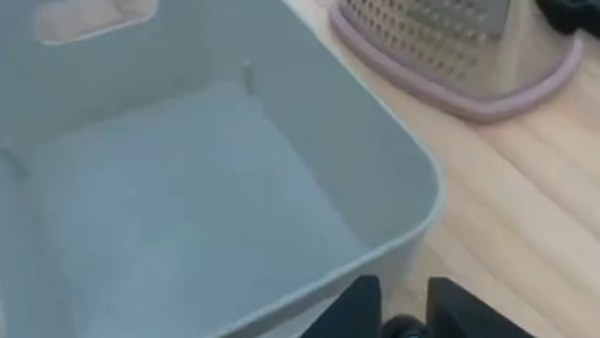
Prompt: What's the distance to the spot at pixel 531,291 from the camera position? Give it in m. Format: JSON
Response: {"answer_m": 0.218}

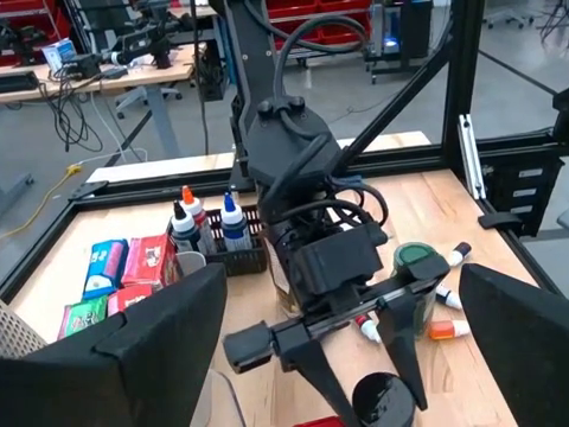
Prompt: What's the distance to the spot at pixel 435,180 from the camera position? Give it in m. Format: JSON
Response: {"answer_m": 0.696}

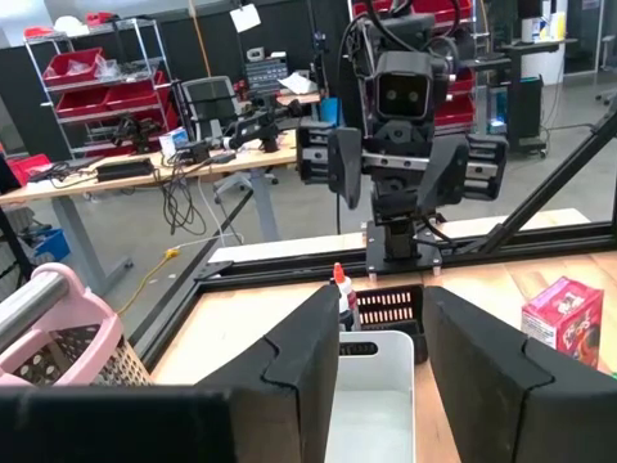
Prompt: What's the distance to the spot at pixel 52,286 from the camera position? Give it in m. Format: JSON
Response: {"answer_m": 0.339}

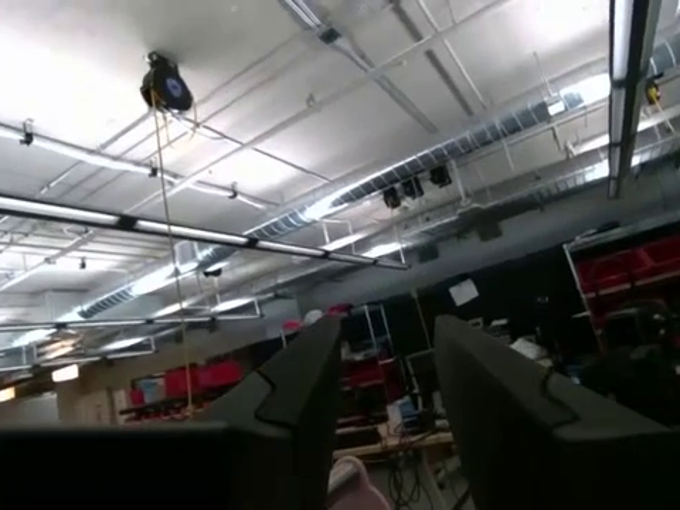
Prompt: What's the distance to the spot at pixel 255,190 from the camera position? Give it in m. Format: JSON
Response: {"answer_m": 4.565}

